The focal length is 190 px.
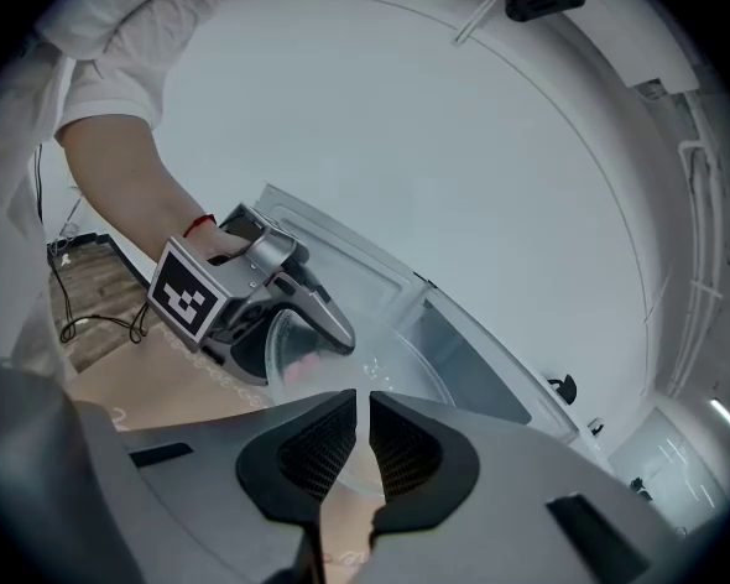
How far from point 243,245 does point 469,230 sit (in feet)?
2.154

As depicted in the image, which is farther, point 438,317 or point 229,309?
point 438,317

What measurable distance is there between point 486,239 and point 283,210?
635 millimetres

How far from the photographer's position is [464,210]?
55.9cm

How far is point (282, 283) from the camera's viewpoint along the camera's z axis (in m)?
0.159

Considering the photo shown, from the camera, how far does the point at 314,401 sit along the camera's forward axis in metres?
0.088

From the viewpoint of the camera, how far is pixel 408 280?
355 mm

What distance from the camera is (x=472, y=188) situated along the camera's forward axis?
1.767ft

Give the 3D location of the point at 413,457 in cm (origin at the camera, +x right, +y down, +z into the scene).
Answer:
(2.2, 7.1, 6.3)

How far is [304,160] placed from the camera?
0.564m

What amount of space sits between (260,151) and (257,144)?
1.51 inches

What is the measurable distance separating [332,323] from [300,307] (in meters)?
0.034

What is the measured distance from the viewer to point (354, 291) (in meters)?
0.360

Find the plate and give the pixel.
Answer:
(396,350)

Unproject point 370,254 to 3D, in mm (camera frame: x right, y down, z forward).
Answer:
(10, -66, 323)

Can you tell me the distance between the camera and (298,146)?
1.806 ft

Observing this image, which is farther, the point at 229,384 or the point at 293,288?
the point at 229,384

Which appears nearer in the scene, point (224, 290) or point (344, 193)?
point (224, 290)
